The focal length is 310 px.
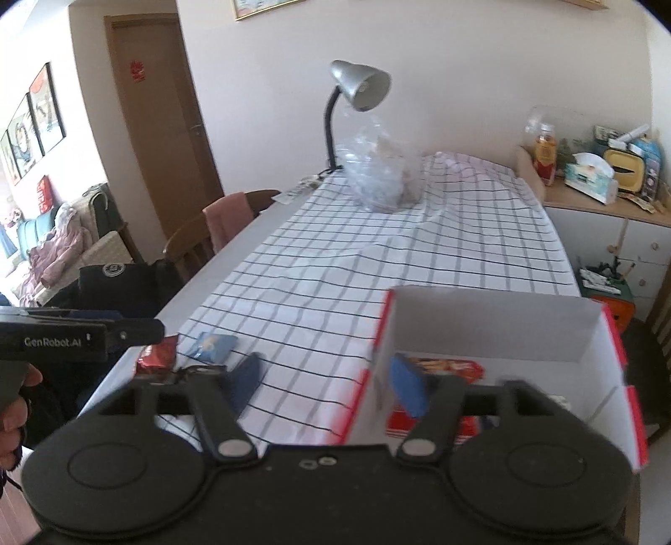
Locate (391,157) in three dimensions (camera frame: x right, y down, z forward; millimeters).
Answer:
(153, -316, 711)

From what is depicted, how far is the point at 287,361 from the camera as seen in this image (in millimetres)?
444

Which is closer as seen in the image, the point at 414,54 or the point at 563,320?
the point at 563,320

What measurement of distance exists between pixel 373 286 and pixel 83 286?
83.3 cm

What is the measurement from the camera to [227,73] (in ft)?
3.394

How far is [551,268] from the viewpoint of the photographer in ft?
1.621

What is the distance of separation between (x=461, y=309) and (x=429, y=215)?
43.3cm

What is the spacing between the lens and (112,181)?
1.699 meters

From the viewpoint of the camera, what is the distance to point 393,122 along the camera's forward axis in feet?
3.252

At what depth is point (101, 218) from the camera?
1.671m

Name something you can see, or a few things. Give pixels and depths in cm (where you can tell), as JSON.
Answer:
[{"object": "blue snack packet", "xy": [212, 346], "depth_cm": 46.2}, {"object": "cluttered cabinet", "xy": [604, 201]}, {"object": "pink cloth", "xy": [222, 222], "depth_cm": 98.5}, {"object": "silver desk lamp", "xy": [361, 84], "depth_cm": 68.0}, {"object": "open red-and-white cardboard box", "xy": [495, 331], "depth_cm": 35.0}, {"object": "clear plastic bag", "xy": [382, 176]}]

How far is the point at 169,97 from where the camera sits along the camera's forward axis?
6.679 feet

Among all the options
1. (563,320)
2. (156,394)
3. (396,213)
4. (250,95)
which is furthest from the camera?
(250,95)

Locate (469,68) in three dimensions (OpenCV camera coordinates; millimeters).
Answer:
(462, -719, 775)

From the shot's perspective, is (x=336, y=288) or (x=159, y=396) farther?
(x=336, y=288)

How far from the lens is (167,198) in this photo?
2.239 m

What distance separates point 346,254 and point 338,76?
1.762 ft

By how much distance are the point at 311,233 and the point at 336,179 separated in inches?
12.70
